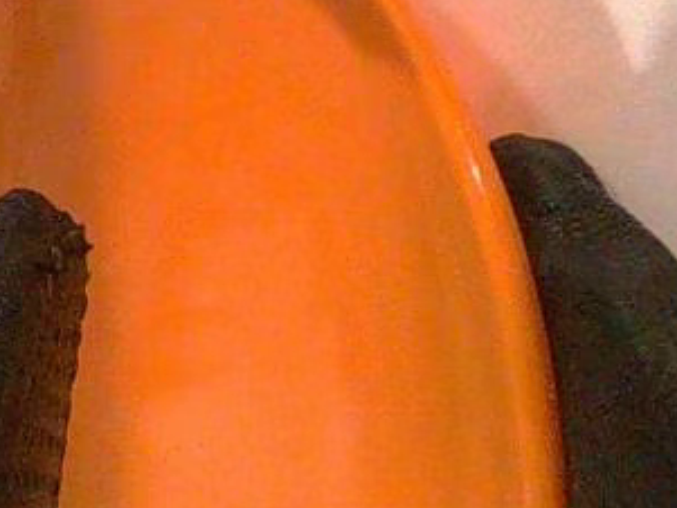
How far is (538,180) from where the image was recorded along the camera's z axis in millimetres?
93

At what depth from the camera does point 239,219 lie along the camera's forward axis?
0.518ft

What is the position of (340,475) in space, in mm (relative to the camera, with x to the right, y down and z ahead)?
(0, 34, 144)

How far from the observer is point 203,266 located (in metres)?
0.169

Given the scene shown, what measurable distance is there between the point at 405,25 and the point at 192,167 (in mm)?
75

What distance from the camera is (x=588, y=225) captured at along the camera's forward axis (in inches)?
3.42

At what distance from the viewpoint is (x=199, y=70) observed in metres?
0.156

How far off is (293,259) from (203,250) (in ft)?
0.091

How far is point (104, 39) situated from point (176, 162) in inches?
1.28

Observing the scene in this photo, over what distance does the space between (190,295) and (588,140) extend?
0.092 metres

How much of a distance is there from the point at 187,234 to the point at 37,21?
0.069m

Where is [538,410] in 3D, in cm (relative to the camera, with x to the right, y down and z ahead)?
(1.7, 1.4, 8.5)

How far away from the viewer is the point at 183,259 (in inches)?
6.82

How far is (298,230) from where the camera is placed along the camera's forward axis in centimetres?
14.4

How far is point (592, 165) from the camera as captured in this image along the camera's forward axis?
0.335 feet

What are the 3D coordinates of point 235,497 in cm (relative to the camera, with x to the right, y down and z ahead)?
(-1.9, 4.5, 16.9)

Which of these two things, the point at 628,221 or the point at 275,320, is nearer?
the point at 628,221

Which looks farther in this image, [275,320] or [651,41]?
[275,320]

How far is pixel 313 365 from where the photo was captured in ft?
0.483

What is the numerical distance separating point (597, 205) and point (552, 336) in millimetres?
13
